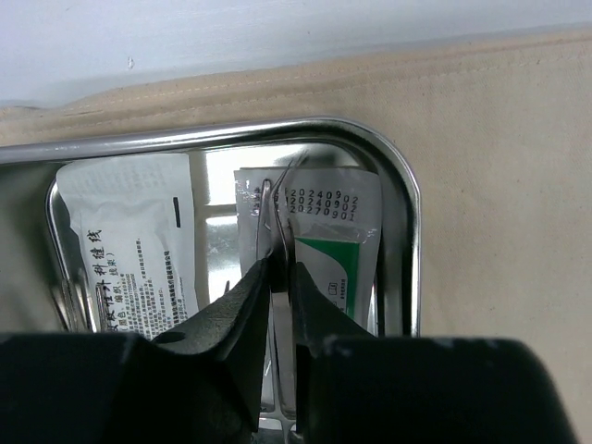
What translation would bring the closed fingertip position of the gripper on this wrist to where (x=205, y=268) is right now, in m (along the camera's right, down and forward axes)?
(-0.033, 0.001, 0.007)

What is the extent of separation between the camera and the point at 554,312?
15.3cm

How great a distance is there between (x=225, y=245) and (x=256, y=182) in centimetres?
3.0

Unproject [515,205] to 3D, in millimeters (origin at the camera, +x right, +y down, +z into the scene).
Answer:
(87, -8, 141)

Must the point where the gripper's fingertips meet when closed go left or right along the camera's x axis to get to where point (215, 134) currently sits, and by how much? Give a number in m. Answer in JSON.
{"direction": "left", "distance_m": 0.023}

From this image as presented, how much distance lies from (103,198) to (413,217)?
0.122 m

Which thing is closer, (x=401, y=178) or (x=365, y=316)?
(x=401, y=178)

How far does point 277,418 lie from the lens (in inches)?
6.92

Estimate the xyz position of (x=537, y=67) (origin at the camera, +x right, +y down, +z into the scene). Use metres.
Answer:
(0.086, -0.056, 0.127)

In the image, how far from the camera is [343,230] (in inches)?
5.65

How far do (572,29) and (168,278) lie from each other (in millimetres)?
179

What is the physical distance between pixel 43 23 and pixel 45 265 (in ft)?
0.327

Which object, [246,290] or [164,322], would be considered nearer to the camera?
[246,290]

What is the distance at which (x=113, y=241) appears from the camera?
0.152 m

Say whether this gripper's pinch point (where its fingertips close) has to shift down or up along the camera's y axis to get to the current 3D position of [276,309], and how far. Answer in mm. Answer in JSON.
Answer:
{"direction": "down", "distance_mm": 19}

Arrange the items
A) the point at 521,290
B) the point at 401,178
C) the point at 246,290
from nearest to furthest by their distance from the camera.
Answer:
the point at 246,290
the point at 401,178
the point at 521,290

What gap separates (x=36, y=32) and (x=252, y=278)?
12.9 cm

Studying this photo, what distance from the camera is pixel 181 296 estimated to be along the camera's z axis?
15.9 cm

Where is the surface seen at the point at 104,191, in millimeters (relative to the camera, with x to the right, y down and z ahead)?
(-77, -14, 146)

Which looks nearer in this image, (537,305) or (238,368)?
(238,368)

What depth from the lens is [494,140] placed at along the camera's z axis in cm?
13.5

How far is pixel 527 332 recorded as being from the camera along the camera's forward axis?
0.514 ft

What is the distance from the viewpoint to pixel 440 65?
0.425 feet

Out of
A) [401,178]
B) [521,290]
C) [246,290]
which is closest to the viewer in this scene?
[246,290]

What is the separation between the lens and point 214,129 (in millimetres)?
127

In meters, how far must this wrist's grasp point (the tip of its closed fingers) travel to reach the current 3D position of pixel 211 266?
0.031

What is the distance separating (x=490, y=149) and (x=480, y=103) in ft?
0.058
